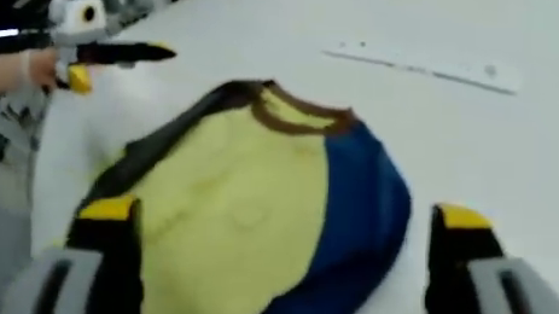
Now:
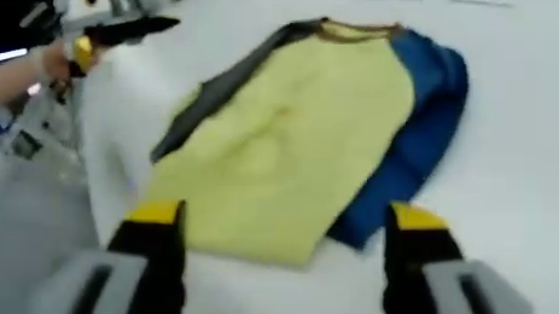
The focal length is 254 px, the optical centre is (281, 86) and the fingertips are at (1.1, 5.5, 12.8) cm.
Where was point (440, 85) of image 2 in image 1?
[366, 228]
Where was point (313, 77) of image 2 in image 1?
[231, 174]
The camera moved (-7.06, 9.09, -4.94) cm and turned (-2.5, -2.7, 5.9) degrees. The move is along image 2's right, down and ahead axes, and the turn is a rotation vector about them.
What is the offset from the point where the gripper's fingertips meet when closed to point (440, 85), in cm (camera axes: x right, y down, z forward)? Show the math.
Same point in image 1: (366, 228)
Lens distortion: too large to triangulate
Depth ≈ 18.6 cm
Right of the camera ≈ 13.5 cm
Down from the camera ≈ -0.1 cm
From the fingertips = (right, down, depth) - fingertips = (13.5, -0.1, 18.6) - (1.1, 5.5, 12.8) = (12.4, -5.6, 5.8) cm
Between the fingers? no
